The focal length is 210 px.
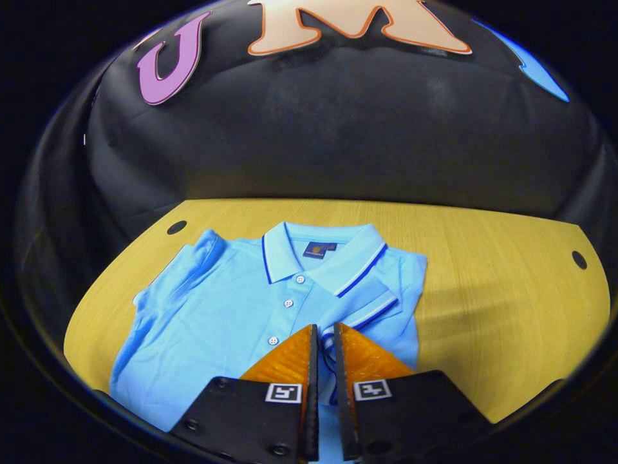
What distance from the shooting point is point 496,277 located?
0.170 meters

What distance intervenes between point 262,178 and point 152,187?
1.354 feet

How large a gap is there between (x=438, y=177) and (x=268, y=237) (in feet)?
0.962

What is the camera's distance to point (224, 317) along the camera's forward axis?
0.200 meters

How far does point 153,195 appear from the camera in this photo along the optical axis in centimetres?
51.1

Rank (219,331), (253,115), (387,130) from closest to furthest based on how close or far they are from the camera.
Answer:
(219,331) < (387,130) < (253,115)

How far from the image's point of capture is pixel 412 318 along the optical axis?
0.534 ft

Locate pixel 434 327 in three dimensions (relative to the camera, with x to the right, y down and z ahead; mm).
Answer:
(118, 104, 151)

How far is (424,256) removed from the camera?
0.719 feet

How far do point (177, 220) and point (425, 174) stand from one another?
545 mm

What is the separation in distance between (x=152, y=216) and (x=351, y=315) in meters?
0.682

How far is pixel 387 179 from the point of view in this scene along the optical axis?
31.5 centimetres

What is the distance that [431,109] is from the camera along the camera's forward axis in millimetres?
206

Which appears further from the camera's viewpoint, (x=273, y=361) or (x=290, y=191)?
(x=290, y=191)

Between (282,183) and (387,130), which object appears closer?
(387,130)

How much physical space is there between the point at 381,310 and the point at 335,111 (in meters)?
0.299

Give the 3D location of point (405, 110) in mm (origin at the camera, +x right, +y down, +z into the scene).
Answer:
(134, -200, 223)

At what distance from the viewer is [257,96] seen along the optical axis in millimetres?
263

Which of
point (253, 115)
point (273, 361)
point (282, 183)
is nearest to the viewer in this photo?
point (273, 361)

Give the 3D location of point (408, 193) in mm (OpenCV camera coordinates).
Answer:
(169, -77, 319)

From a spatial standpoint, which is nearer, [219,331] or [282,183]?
[219,331]

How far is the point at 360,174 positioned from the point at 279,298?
25.0cm

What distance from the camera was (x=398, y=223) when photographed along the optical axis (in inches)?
11.57
